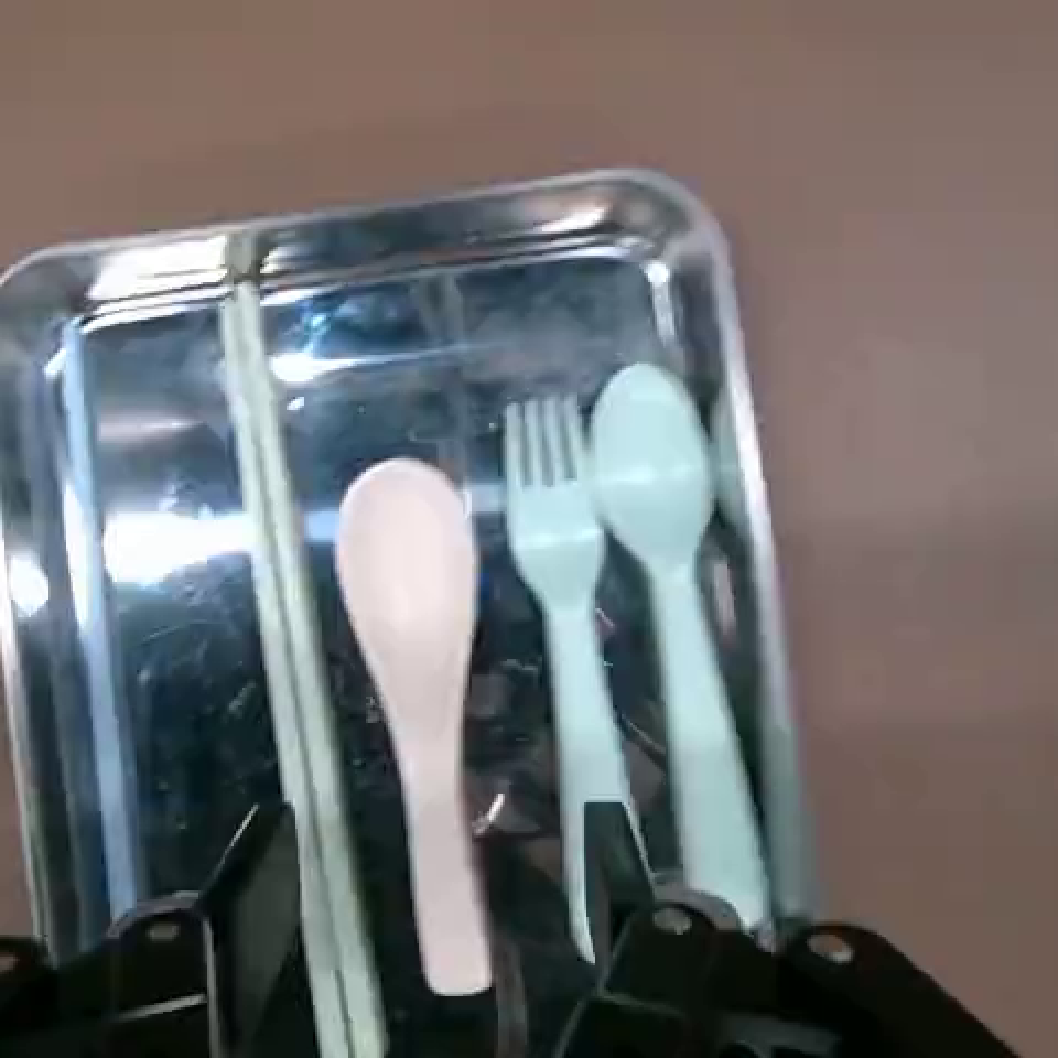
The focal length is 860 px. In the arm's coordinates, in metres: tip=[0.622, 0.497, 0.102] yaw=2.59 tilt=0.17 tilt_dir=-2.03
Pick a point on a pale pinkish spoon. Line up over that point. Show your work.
Pale pinkish spoon: at (413, 598)
Where the gripper would land: (469, 739)
Gap right in the picture ~ -0.015 m
Gap up in the picture ~ 0.041 m
Picture right, in the arm's axes = (cos(yaw), sin(yaw)) = (cos(2.59), sin(2.59)) = (-0.852, 0.524)
Picture up, in the arm's axes = (-sin(yaw), cos(yaw)) = (-0.524, -0.852)
Move = gap right * picture right + gap up * picture up = -0.015 * (-0.852, 0.524) + 0.041 * (-0.524, -0.852) = (-0.009, -0.043) m
Goal = tip + move = (0.622, 0.497) + (-0.009, -0.043) = (0.613, 0.454) m
Length of the move = sqrt((-0.009)**2 + (-0.043)**2) = 0.044 m
Lined up before moving (within 0.02 m)? 0.044 >= 0.02, so no
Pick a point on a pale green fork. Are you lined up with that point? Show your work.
Pale green fork: at (556, 532)
Where the gripper would land: (469, 739)
Gap right in the picture ~ 0.025 m
Gap up in the picture ~ 0.060 m
Picture right, in the arm's axes = (cos(yaw), sin(yaw)) = (cos(2.59), sin(2.59)) = (-0.852, 0.524)
Picture up, in the arm's axes = (-sin(yaw), cos(yaw)) = (-0.524, -0.852)
Move = gap right * picture right + gap up * picture up = 0.025 * (-0.852, 0.524) + 0.060 * (-0.524, -0.852) = (-0.053, -0.038) m
Goal = tip + move = (0.622, 0.497) + (-0.053, -0.038) = (0.569, 0.459) m
Length of the move = sqrt((-0.053)**2 + (-0.038)**2) = 0.065 m
Lined up (within 0.02 m)? 0.065 >= 0.02, so no
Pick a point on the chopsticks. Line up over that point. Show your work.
Chopsticks: at (281, 664)
Where the gripper would land: (469, 739)
Gap right in the picture ~ -0.054 m
Gap up in the picture ~ 0.022 m
Picture right, in the arm's axes = (cos(yaw), sin(yaw)) = (cos(2.59), sin(2.59)) = (-0.852, 0.524)
Picture up, in the arm's axes = (-sin(yaw), cos(yaw)) = (-0.524, -0.852)
Move = gap right * picture right + gap up * picture up = -0.054 * (-0.852, 0.524) + 0.022 * (-0.524, -0.852) = (0.034, -0.047) m
Goal = tip + move = (0.622, 0.497) + (0.034, -0.047) = (0.656, 0.450) m
Length of the move = sqrt(0.034**2 + (-0.047)**2) = 0.058 m
Lined up before moving (within 0.02 m)? 0.058 >= 0.02, so no
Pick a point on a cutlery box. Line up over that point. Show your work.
Cutlery box: at (16, 441)
Where the gripper would land: (469, 739)
Gap right in the picture ~ -0.130 m
Gap up in the picture ~ 0.087 m
Picture right, in the arm's axes = (cos(yaw), sin(yaw)) = (cos(2.59), sin(2.59)) = (-0.852, 0.524)
Picture up, in the arm's axes = (-sin(yaw), cos(yaw)) = (-0.524, -0.852)
Move = gap right * picture right + gap up * picture up = -0.130 * (-0.852, 0.524) + 0.087 * (-0.524, -0.852) = (0.065, -0.142) m
Goal = tip + move = (0.622, 0.497) + (0.065, -0.142) = (0.687, 0.355) m
Length of the move = sqrt(0.065**2 + (-0.142)**2) = 0.156 m
Lined up before moving (within 0.02 m)? 0.156 >= 0.02, so no
